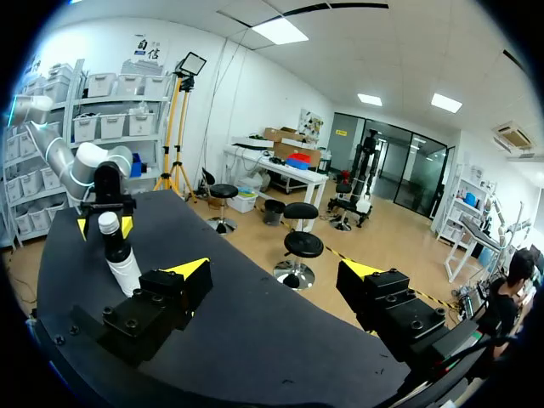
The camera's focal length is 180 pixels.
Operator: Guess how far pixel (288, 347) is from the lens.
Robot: Roughly 25.8 centimeters
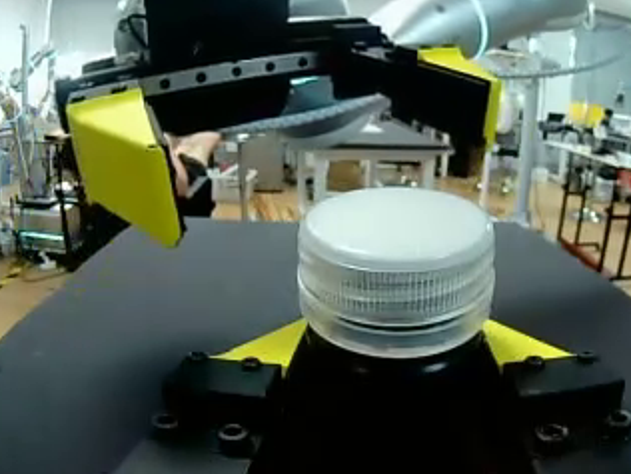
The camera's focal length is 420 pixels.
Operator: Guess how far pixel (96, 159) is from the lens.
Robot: Roughly 8.6 centimeters
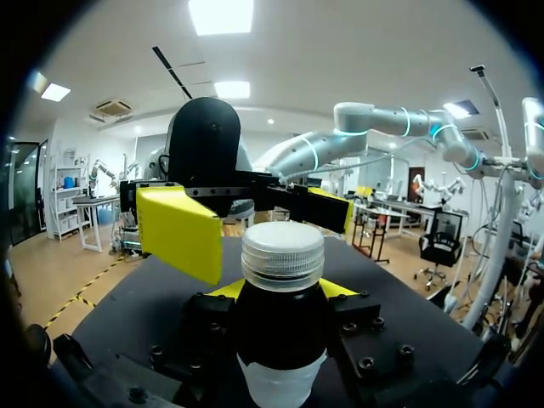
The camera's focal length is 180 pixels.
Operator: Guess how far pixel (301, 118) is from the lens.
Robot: Roughly 325.8 centimeters
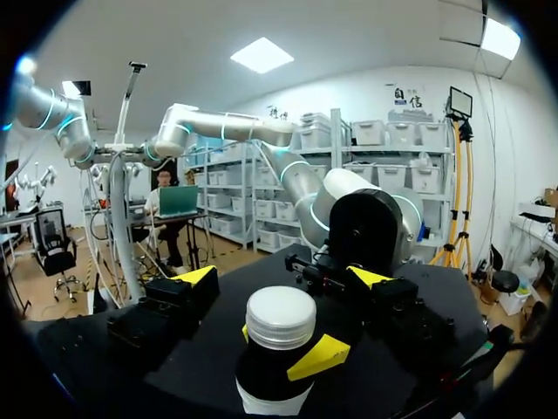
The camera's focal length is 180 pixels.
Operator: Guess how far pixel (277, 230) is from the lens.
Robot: Roughly 228.4 centimeters
